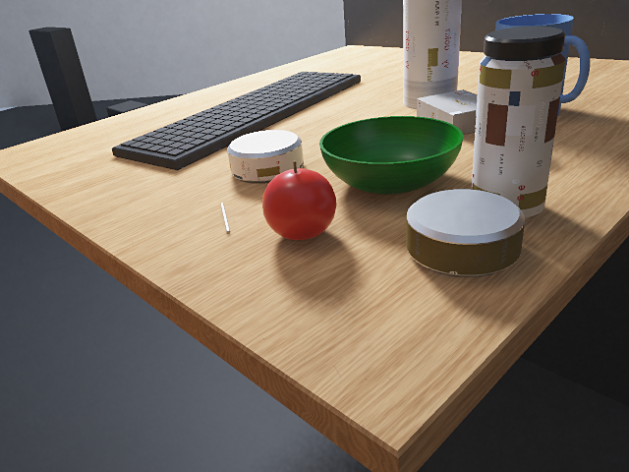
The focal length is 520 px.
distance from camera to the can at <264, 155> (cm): 55
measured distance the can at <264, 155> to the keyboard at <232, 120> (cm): 21
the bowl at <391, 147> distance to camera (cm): 58
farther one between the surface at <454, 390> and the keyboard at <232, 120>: keyboard at <232, 120>
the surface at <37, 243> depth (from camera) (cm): 204
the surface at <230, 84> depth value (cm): 102
